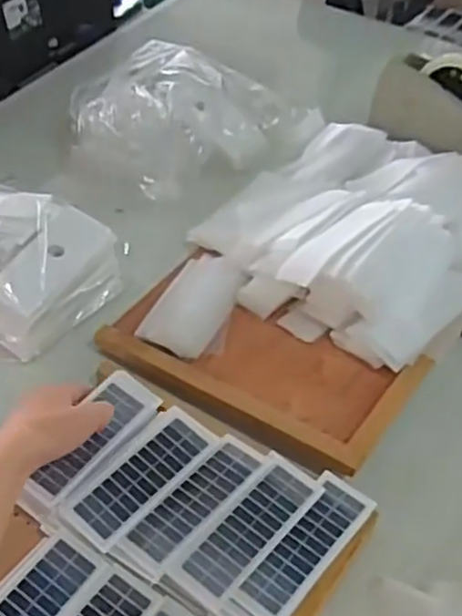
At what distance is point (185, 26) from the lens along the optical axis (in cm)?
139.7

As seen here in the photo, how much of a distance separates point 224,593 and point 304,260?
34.4cm

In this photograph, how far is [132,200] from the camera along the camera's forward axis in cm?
88.5

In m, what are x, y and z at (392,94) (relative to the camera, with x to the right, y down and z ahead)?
(0.200, -0.258, 0.967)

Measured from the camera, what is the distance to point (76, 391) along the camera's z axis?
24.01 inches

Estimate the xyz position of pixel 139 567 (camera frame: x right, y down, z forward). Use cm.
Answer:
(-7.1, 20.2, 50.2)

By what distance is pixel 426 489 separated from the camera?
0.620 metres

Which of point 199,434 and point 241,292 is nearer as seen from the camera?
point 199,434

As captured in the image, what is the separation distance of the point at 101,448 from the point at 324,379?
237mm

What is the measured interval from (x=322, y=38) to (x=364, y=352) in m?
1.074

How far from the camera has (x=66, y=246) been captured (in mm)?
711

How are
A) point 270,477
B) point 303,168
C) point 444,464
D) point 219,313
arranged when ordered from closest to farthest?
point 270,477 → point 444,464 → point 219,313 → point 303,168

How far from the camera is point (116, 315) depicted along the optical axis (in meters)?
0.747

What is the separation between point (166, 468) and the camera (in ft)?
1.848

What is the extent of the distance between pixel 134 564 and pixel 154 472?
0.084m

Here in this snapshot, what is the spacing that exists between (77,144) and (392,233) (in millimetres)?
441

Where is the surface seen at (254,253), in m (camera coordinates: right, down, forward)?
(0.023, -0.052, 0.758)

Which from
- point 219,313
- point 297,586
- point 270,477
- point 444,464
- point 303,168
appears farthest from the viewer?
point 303,168

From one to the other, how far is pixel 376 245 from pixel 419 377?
0.134 m

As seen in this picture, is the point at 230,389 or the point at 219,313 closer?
the point at 230,389

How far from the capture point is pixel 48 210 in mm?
735

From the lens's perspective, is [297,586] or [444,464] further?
[444,464]

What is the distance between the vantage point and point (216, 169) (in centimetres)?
92.8
